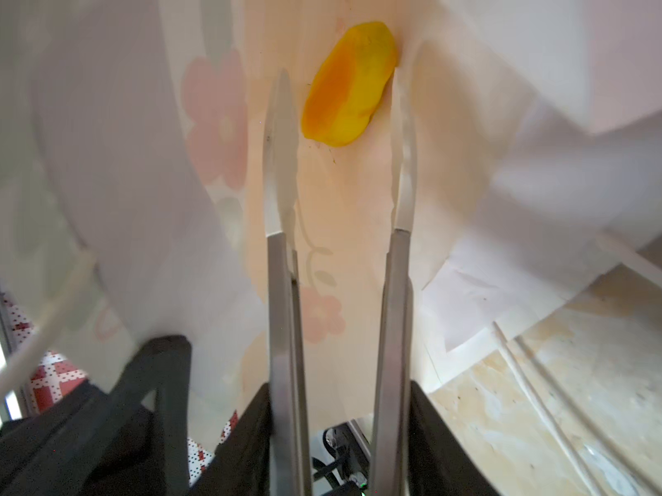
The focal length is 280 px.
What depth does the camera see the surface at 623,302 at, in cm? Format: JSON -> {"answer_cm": 9.4}
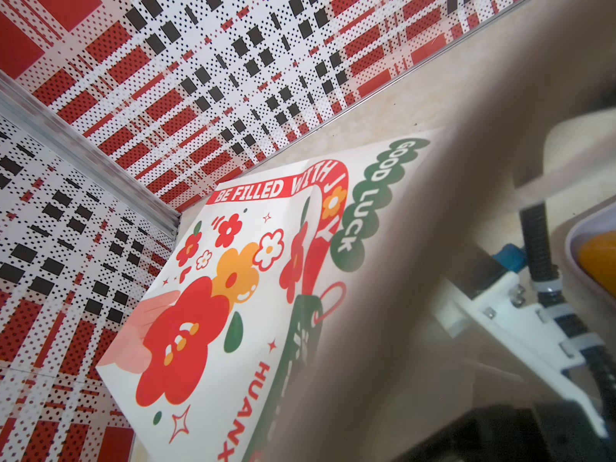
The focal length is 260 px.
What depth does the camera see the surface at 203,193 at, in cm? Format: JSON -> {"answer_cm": 60.2}
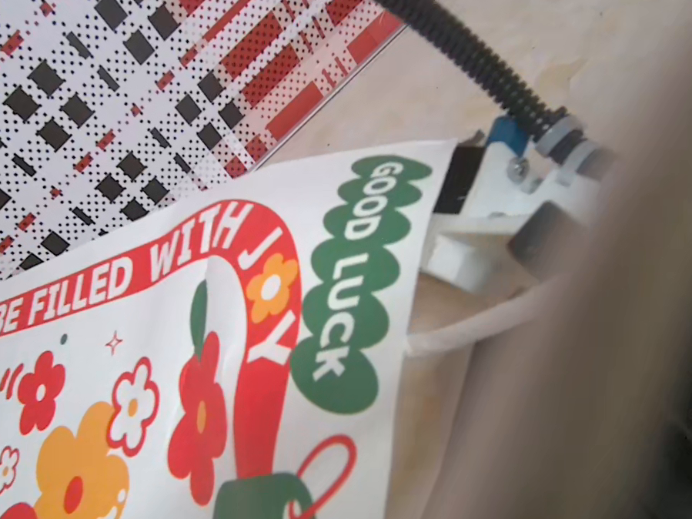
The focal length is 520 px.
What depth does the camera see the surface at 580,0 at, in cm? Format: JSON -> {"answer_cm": 42.6}
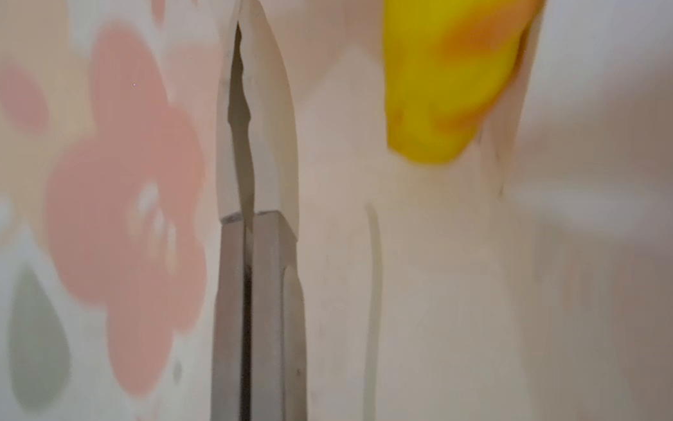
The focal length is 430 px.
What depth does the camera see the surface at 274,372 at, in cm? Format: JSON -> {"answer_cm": 8.4}
